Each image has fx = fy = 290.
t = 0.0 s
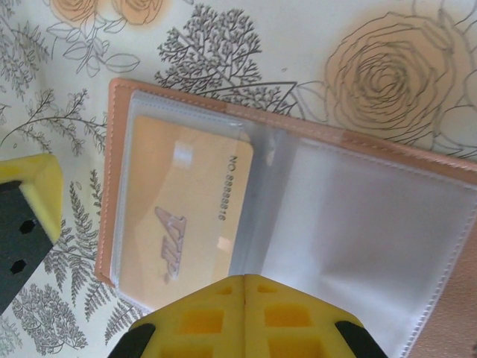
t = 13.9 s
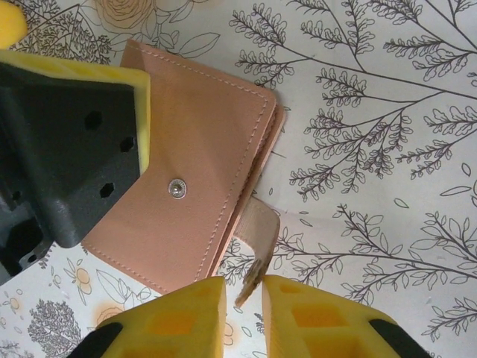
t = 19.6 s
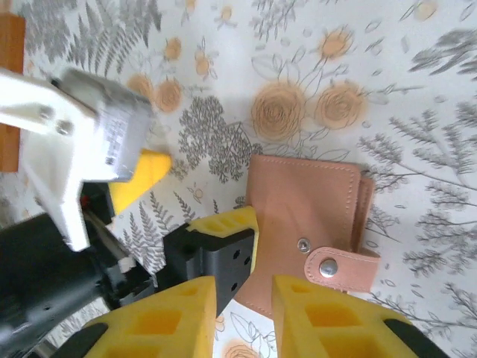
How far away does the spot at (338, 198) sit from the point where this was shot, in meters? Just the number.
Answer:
0.168
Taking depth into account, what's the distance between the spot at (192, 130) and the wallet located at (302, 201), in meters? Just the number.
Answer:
0.113
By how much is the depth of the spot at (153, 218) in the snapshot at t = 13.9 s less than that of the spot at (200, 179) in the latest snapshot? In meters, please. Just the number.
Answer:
0.102
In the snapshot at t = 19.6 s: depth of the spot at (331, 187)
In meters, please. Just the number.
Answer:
0.170
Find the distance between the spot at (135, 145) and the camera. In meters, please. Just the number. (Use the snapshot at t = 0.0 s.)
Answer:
0.126
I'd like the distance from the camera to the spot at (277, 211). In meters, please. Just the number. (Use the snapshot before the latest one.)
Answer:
0.129
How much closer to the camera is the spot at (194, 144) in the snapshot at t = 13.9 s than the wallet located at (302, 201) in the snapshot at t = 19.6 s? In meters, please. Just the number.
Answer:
0.055
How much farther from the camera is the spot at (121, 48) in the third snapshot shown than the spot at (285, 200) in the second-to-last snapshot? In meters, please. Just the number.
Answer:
0.160
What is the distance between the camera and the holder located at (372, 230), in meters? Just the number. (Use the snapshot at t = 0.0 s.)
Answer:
0.099
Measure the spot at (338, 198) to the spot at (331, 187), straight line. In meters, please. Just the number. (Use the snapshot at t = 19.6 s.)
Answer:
0.008
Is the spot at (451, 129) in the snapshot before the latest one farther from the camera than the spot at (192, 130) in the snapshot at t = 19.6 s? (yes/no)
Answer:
No
